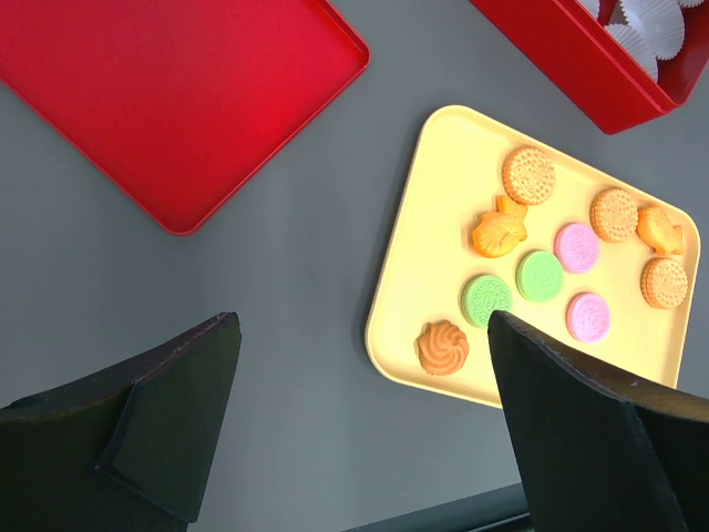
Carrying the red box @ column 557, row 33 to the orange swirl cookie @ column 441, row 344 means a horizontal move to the left in the frame.
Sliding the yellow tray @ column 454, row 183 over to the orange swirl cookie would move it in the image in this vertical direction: down.
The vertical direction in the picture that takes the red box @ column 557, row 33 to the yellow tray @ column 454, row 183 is down.
